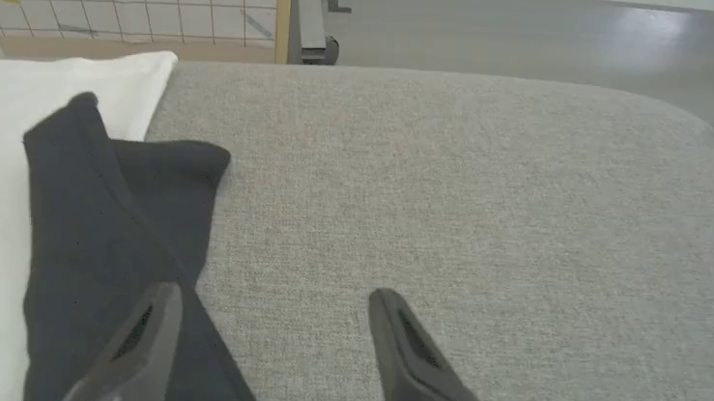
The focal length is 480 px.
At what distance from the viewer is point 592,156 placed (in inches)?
10.19

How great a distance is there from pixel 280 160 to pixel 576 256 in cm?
12.6

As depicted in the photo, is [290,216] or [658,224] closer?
[290,216]

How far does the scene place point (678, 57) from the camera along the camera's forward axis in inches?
40.09

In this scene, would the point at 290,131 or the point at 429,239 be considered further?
the point at 290,131

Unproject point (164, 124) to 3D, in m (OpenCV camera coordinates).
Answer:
(-0.090, -0.037, 0.219)

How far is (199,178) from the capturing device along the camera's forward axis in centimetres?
19.4

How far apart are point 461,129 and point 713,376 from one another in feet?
0.457

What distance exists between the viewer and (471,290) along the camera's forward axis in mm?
185

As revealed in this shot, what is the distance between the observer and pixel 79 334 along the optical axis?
0.135m

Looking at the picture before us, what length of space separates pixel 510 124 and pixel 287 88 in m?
0.114

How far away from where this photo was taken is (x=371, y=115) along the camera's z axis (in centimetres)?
25.0

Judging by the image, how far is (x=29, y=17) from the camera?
0.685 metres

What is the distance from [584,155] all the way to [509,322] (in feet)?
0.375

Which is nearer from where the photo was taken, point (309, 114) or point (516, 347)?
point (516, 347)

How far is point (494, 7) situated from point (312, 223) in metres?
0.888

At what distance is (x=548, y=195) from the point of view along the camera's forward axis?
230 mm

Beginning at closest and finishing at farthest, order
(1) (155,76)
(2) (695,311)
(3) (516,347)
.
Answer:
1. (3) (516,347)
2. (2) (695,311)
3. (1) (155,76)

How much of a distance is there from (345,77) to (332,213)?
0.344 ft

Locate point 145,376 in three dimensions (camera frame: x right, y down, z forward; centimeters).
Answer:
(-3.7, 3.1, 7.6)

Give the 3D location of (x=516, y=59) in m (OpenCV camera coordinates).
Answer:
(0.273, -0.244, 0.944)

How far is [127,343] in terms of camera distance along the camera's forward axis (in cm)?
8.0

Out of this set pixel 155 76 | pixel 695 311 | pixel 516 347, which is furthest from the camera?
pixel 155 76
